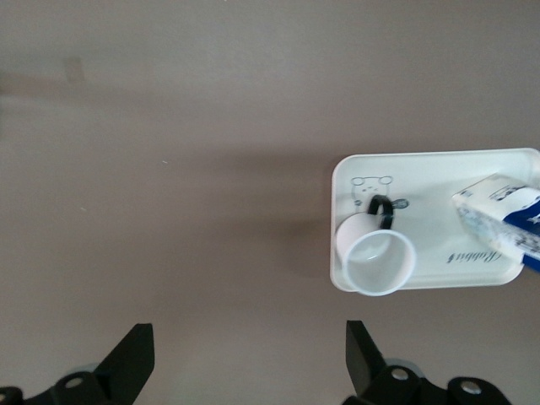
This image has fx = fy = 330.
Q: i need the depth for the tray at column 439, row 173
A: Its depth is about 470 mm.
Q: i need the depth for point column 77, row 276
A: Its depth is about 518 mm.
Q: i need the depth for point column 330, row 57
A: Its depth is about 424 mm.
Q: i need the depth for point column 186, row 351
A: Its depth is about 566 mm.
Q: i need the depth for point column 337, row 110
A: Its depth is about 444 mm.
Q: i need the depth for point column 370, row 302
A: Its depth is about 538 mm.
